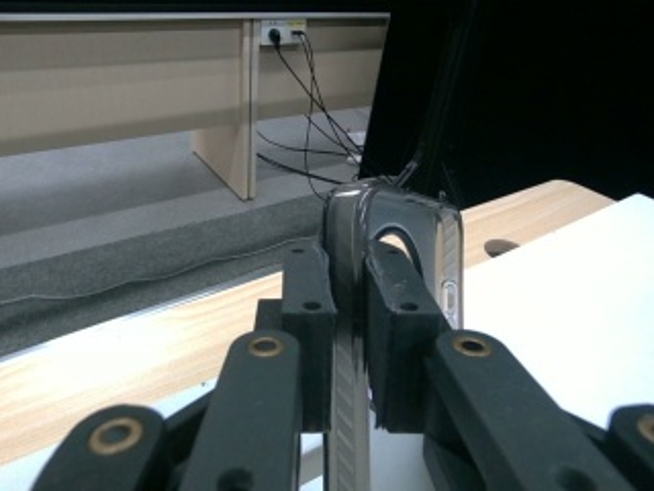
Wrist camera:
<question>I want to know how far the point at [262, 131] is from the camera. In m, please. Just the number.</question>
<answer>2.359</answer>
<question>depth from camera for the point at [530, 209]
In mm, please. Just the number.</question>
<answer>572</answer>
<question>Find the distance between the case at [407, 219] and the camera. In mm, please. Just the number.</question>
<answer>130</answer>
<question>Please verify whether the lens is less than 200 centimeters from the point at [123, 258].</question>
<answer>Yep.</answer>
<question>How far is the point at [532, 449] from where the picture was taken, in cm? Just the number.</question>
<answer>5.2</answer>
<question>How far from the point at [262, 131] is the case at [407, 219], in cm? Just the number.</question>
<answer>233.9</answer>
